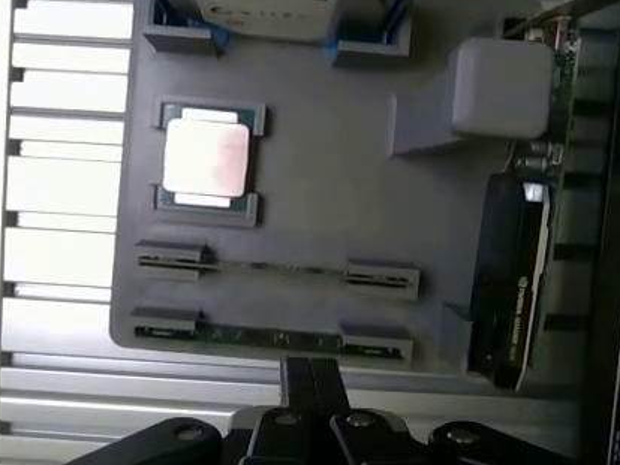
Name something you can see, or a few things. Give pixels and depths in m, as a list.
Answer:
- ram (265, 334): 0.320 m

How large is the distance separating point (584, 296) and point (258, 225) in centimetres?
18.2

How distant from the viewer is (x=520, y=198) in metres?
0.25

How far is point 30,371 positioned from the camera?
32.2 cm

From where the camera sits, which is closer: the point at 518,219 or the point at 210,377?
the point at 518,219

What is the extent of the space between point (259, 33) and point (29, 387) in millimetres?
232

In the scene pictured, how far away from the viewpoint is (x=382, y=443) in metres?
0.10

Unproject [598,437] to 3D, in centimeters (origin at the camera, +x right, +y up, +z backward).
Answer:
(15.2, -10.9, -32.7)

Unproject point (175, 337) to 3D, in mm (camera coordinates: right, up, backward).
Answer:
(-67, -52, -293)

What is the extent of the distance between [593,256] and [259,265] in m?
0.18

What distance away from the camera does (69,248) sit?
0.32 meters

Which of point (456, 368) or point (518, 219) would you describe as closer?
point (518, 219)

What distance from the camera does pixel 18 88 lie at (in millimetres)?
309

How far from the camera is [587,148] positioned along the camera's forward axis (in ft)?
1.07

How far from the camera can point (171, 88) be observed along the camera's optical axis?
306 millimetres

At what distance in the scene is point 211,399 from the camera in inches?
12.93

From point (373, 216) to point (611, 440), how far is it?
0.565 ft
